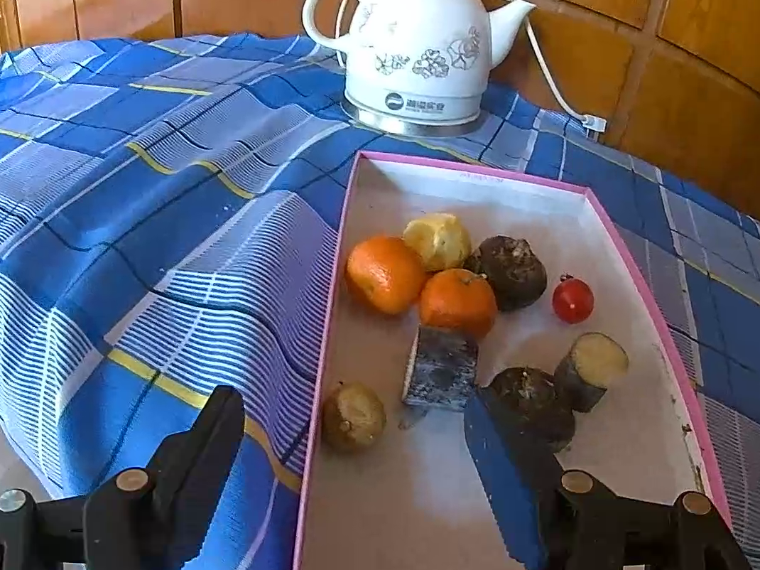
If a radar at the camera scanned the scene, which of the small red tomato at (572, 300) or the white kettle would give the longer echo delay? the white kettle
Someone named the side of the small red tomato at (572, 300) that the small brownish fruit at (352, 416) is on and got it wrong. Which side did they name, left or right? right
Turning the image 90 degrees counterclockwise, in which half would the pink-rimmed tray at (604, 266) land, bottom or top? top
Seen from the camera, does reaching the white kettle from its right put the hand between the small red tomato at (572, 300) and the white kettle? yes
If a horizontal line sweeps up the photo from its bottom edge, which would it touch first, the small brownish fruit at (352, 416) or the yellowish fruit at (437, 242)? the small brownish fruit
